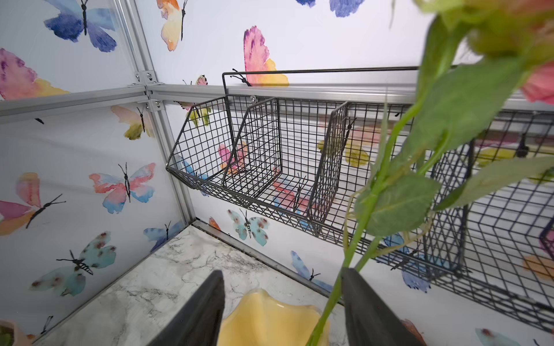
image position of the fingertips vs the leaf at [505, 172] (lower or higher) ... Lower
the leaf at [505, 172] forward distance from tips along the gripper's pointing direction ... 3.1 cm
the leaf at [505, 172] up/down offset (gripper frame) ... Up 4.1 cm
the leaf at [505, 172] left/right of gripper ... Right
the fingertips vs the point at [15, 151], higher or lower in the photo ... Lower
